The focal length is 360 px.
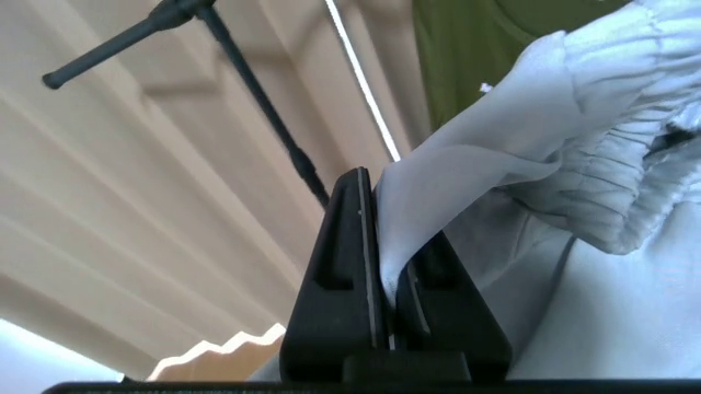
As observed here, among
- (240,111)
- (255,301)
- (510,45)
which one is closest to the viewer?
(510,45)

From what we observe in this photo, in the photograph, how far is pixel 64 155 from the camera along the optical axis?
0.74m

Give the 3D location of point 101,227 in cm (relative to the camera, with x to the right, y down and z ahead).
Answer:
(-62.7, 7.8, 90.3)

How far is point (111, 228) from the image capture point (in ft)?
2.98

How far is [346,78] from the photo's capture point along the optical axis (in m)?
0.69

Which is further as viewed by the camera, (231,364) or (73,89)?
(231,364)

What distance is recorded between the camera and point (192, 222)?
0.92 metres

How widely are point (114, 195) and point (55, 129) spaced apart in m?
0.19

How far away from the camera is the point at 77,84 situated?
0.64 meters

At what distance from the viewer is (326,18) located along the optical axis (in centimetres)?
59.3

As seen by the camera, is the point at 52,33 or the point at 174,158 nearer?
the point at 52,33

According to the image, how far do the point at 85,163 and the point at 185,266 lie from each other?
1.340 feet

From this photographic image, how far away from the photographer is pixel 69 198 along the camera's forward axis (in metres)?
0.83

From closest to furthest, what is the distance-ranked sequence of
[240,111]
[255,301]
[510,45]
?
[510,45]
[240,111]
[255,301]

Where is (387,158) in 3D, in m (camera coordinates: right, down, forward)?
(0.095, -0.092, 0.853)

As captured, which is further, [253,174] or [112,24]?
[253,174]

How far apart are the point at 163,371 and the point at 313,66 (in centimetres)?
155.0

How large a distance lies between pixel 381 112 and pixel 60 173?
71.2 cm

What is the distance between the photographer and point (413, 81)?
2.426ft

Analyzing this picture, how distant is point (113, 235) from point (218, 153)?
0.42m

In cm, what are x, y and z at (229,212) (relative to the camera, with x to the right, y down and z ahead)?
(-29.6, 4.1, 89.6)

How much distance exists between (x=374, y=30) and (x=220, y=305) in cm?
101.7

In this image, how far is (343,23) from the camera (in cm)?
60.2
